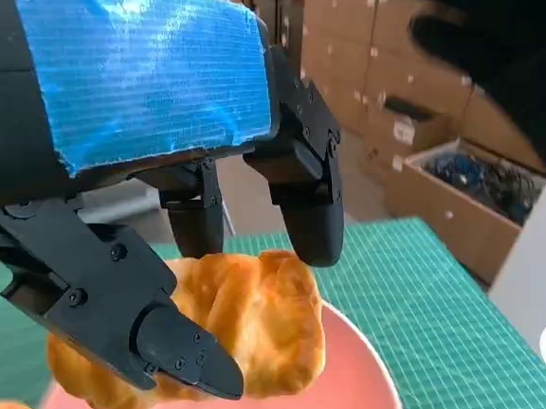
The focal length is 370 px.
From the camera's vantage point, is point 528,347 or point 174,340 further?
point 528,347

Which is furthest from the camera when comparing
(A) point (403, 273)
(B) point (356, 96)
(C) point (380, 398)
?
(B) point (356, 96)

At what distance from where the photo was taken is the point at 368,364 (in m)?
0.235

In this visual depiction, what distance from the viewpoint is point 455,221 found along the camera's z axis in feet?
4.614

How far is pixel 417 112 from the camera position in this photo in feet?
5.661

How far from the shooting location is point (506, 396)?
302mm

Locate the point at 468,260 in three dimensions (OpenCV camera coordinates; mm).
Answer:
(738, 213, 1396)

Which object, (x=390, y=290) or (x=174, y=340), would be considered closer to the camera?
(x=174, y=340)

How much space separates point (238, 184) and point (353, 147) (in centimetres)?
82.4

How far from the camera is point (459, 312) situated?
37.5 centimetres

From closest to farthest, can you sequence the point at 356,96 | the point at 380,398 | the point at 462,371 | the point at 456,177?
the point at 380,398 < the point at 462,371 < the point at 456,177 < the point at 356,96

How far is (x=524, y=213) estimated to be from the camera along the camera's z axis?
4.192 ft

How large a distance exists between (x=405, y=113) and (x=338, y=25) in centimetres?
84.1

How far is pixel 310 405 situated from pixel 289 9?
2.804m

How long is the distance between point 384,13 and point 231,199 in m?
1.240

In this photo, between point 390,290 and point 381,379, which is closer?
point 381,379

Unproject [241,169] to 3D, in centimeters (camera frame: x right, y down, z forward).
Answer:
(-16.2, -17.7, 190.4)

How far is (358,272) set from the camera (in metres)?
0.423

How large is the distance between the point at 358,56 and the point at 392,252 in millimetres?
1934

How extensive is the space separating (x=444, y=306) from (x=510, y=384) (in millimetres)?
88

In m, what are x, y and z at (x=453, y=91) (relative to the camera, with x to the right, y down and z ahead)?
(0.814, -0.510, 1.670)

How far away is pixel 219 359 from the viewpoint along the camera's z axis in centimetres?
11.8

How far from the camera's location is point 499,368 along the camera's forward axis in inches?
12.71
